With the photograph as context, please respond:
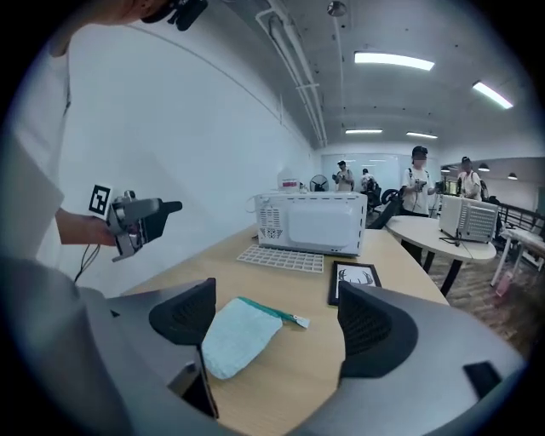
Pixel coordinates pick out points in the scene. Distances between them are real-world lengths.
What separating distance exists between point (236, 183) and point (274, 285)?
920mm

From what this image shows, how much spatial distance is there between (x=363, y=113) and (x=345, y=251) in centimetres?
541.7

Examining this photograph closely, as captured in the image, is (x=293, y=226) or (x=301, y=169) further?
(x=301, y=169)

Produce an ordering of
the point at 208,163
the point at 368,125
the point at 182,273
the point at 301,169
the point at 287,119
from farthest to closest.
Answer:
the point at 368,125 > the point at 301,169 > the point at 287,119 > the point at 208,163 > the point at 182,273

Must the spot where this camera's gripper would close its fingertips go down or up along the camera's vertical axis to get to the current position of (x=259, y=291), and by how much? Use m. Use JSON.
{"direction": "down", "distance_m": 0.161}

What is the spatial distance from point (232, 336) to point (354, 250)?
1.578 feet

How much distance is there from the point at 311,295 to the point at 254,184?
1185mm

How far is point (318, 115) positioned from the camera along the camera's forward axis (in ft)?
8.17

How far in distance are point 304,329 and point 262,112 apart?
1.95 metres

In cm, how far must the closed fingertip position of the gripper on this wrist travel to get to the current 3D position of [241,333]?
21.6

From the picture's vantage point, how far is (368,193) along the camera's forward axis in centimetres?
379.1

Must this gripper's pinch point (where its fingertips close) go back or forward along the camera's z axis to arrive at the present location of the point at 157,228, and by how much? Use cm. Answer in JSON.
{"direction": "forward", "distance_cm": 12.2}

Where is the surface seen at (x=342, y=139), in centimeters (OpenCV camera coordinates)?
(270.6, -319.8, 429.4)

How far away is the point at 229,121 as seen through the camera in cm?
90.4

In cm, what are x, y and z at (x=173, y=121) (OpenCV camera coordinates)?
(-57.6, -55.8, 51.0)

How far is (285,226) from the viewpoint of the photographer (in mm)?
542

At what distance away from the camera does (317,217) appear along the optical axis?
0.46 metres

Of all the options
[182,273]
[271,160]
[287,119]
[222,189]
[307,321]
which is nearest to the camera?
[307,321]

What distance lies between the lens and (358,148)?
414.9cm

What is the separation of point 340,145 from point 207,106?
17.455 ft

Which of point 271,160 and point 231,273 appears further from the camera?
point 271,160

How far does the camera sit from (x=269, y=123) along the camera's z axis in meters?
1.51

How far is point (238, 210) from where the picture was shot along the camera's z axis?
3.618 ft

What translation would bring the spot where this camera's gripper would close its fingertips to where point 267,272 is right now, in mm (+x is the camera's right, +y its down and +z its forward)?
(-18, 136, 336)

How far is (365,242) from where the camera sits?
59.9cm

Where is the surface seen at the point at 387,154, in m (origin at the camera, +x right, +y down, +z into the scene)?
(4.326, -2.486, 3.667)

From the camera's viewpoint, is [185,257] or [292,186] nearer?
[185,257]
